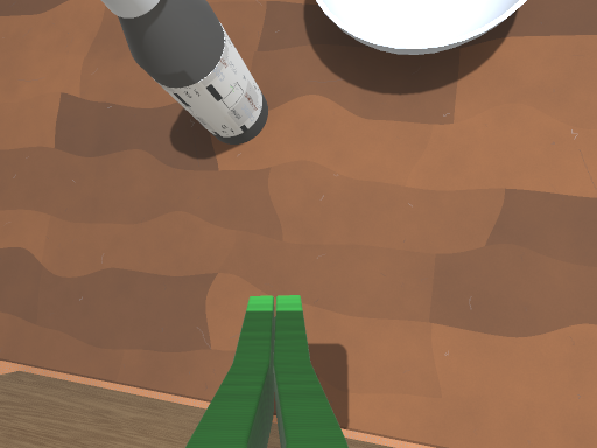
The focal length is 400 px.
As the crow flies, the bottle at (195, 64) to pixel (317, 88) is 112 millimeters.
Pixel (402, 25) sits 278 millimeters from the camera.
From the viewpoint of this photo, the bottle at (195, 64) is 199 millimeters away.
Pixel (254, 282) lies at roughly 272 millimeters from the camera.
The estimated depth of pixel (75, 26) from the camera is 346 millimeters.
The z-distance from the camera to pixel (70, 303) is 299 millimeters.
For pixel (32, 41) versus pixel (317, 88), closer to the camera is pixel (317, 88).
